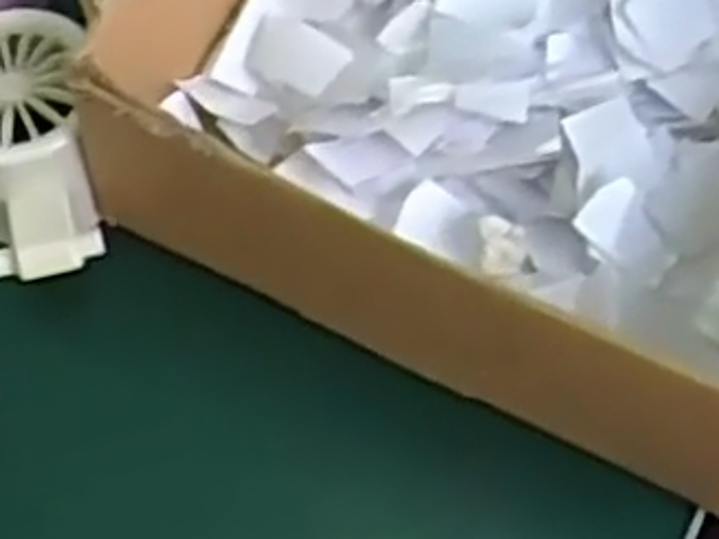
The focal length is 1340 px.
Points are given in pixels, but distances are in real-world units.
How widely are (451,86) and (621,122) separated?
0.163 feet

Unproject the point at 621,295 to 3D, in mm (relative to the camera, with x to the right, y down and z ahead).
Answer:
(74, 7, 389)

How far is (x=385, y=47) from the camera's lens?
40.4 cm

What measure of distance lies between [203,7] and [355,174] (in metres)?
0.073

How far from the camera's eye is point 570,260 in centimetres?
38.3

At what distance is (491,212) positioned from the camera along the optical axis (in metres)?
0.395

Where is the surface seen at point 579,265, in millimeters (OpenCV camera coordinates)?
(62, -2, 382)

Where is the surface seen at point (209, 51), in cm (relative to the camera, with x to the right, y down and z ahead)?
(-4.7, -6.8, 41.4)

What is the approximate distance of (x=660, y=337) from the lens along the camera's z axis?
1.267ft

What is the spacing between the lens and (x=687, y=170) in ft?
1.264

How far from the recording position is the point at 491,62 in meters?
0.389

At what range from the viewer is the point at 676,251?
0.377 metres

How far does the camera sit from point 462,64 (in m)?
0.390

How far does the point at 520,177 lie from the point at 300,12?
86mm

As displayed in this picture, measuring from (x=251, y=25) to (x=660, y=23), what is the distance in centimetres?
12.4

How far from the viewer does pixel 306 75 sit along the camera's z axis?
0.403m

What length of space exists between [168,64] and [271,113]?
3.5 cm
